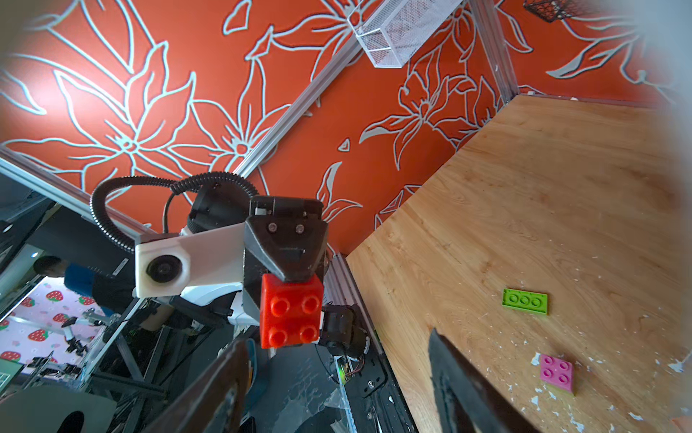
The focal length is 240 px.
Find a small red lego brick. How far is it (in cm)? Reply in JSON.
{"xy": [292, 301], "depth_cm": 12.4}
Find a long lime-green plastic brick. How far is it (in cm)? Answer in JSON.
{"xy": [527, 301], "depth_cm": 42.6}
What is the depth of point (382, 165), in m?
0.778
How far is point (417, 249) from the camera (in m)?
0.655
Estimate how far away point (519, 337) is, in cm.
41.3
